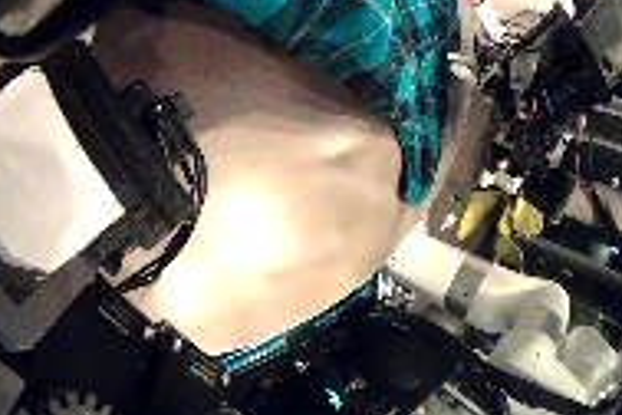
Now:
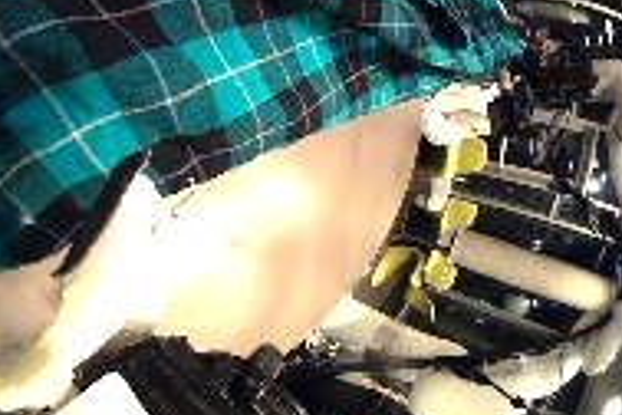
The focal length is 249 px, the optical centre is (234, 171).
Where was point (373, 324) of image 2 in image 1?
[454, 264]
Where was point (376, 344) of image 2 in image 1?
[458, 289]
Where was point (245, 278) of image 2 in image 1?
[262, 190]
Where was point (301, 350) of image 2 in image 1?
[372, 302]
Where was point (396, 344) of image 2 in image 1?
[480, 286]
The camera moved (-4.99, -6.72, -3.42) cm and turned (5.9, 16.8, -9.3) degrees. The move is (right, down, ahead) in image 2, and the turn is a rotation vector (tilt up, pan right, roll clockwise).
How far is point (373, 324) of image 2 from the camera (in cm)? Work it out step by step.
Match in image 1: (454, 264)
Lens distortion: too large to triangulate
Estimated depth ~ 36.8 cm
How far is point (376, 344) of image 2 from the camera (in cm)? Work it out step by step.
Match in image 1: (458, 289)
Lens distortion: too large to triangulate
Estimated depth ~ 33.8 cm
